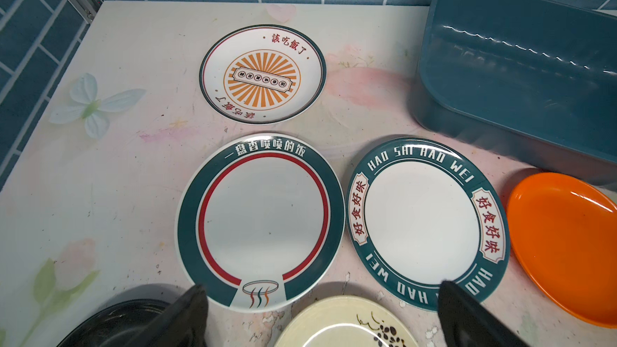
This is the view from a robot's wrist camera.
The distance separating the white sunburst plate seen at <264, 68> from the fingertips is 335 mm.
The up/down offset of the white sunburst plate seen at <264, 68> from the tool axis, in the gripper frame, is 39 mm up.
